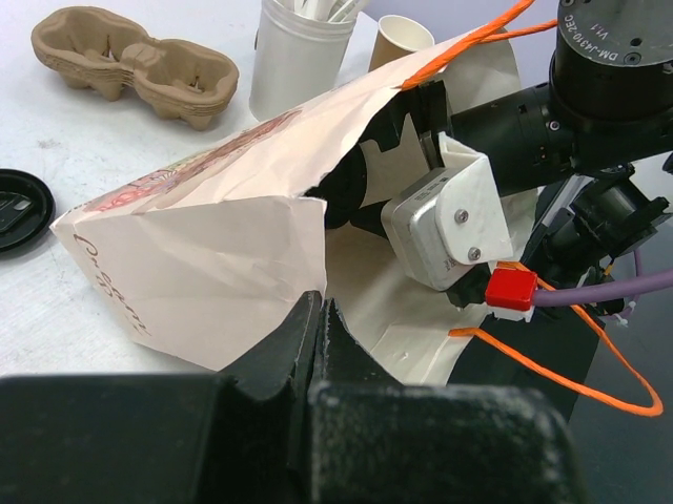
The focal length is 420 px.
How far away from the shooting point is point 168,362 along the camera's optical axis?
1.144 feet

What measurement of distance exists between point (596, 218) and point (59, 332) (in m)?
0.543

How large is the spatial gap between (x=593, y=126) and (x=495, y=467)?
216mm

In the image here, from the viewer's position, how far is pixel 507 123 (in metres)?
0.222

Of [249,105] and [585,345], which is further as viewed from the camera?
[249,105]

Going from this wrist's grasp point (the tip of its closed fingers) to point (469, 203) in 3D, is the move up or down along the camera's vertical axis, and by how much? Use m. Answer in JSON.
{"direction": "up", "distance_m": 0.040}

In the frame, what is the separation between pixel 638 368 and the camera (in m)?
0.495

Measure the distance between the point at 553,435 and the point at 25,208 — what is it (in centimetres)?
46.5

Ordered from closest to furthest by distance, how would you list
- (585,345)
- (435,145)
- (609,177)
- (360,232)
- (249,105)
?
1. (435,145)
2. (360,232)
3. (609,177)
4. (585,345)
5. (249,105)

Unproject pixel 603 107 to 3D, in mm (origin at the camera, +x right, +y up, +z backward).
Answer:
(116, 65, -177)

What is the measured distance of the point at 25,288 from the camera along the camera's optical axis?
350 mm

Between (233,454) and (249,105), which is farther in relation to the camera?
(249,105)

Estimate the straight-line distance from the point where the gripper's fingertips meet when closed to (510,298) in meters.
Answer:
0.087

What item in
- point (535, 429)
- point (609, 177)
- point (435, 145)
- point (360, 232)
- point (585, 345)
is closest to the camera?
point (535, 429)

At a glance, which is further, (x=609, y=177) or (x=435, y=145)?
(x=609, y=177)

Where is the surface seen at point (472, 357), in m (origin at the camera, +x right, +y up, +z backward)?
(0.145, -0.106, -0.432)

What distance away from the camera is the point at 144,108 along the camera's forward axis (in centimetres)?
50.1

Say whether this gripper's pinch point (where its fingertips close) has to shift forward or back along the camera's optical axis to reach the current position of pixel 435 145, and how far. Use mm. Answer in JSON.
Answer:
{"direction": "forward", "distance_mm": 61}

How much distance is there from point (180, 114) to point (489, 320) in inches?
16.86

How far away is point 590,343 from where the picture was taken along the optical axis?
49.1 cm

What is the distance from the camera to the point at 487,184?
17.6cm

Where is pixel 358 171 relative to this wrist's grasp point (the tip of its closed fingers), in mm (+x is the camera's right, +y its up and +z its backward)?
(24, 87, -191)

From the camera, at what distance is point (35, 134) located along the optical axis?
1.434ft

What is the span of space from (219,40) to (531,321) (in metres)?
0.586

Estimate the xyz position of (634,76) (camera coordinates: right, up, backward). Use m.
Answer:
(0.115, 0.069, -0.157)

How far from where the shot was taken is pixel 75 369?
32.7 cm

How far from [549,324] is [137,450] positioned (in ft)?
1.762
